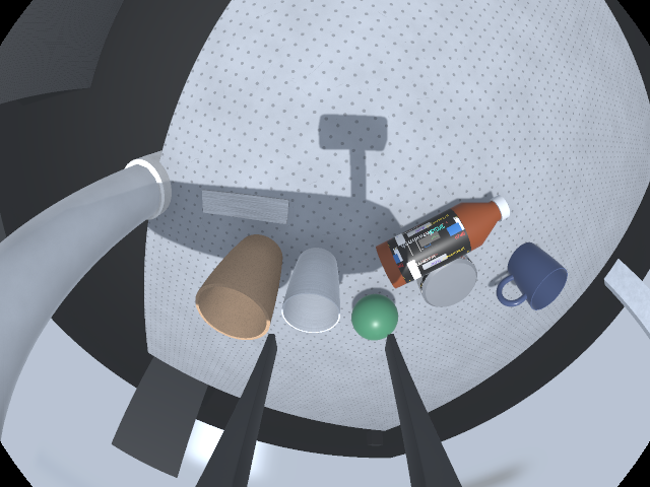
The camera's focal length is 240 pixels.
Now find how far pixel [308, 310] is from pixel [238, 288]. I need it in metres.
0.11
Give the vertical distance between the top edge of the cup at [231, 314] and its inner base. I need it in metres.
0.10
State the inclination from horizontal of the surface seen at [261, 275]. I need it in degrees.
87
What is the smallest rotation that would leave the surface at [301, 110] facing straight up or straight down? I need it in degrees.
0
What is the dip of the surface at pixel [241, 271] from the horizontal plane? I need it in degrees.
88
